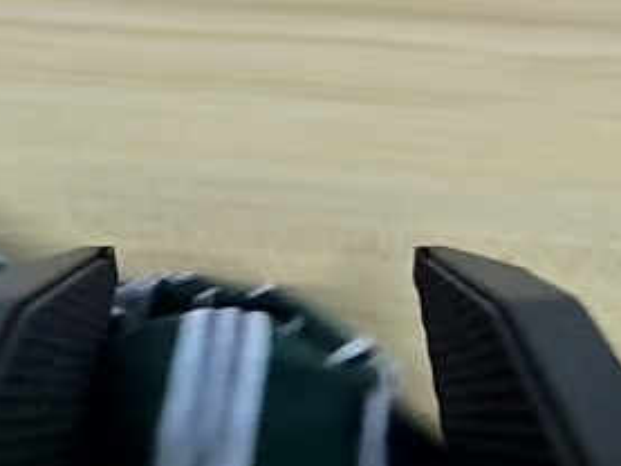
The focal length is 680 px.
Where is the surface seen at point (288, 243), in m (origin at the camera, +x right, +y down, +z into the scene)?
(-0.004, 0.002, 0.119)

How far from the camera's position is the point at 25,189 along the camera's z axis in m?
0.122

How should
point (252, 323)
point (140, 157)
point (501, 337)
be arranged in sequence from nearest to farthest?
point (501, 337) < point (252, 323) < point (140, 157)

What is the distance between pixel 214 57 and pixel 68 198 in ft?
0.147

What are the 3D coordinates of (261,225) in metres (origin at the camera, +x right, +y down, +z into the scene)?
(-0.009, -0.001, 0.121)

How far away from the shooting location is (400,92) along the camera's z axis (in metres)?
0.140

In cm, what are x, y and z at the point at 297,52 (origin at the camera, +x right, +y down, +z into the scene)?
(-0.3, -3.9, 14.5)

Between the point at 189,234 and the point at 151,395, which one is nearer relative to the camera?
the point at 151,395

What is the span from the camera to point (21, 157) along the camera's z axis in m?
0.126

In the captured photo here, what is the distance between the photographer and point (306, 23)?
150 mm

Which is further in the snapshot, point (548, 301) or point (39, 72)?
point (39, 72)

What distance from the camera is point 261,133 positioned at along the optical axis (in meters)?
0.132

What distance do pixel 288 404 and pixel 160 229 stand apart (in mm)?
44

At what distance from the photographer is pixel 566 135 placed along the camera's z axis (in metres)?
0.137

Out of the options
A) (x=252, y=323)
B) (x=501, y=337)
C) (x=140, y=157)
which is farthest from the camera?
(x=140, y=157)

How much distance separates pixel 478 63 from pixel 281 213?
0.058 meters

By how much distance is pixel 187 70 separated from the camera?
0.141 m

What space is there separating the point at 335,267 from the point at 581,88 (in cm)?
6.9

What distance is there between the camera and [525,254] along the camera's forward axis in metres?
0.121

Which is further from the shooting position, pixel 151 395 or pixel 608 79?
pixel 608 79

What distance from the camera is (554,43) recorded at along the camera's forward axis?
0.495 feet

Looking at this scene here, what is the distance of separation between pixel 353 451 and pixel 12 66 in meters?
0.106

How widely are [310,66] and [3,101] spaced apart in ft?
0.208
